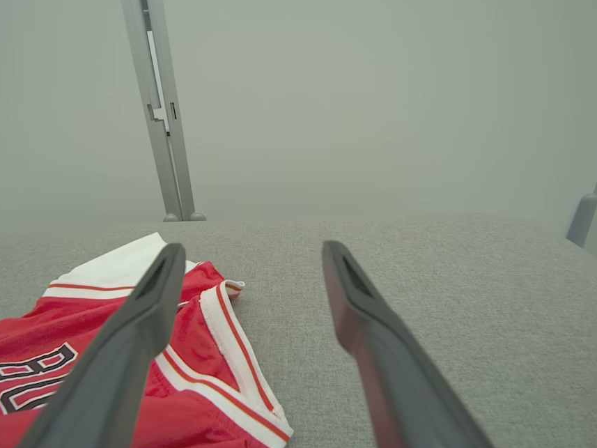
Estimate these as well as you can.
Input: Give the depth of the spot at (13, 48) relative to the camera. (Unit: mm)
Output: It's roughly 630 mm from the lens.
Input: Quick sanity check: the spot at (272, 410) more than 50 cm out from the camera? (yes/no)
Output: No
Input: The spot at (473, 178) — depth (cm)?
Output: Somewhere near 84.7 cm.
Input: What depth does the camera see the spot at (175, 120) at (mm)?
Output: Estimated at 730 mm.
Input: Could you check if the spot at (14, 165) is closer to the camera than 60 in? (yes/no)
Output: Yes
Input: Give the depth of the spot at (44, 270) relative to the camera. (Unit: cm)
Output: It's roughly 36.0 cm from the lens.
